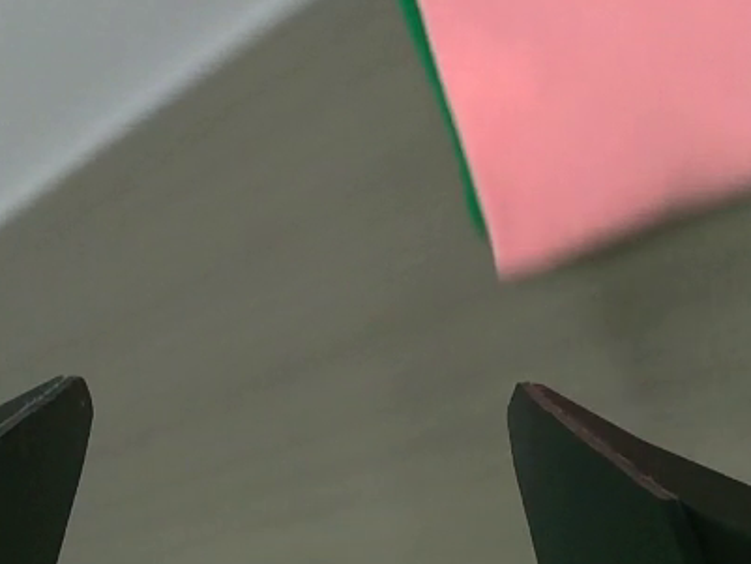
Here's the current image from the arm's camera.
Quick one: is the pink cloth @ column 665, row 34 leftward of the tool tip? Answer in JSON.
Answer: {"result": false}
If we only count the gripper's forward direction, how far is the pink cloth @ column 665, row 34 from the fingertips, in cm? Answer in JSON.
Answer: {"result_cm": 21.9}
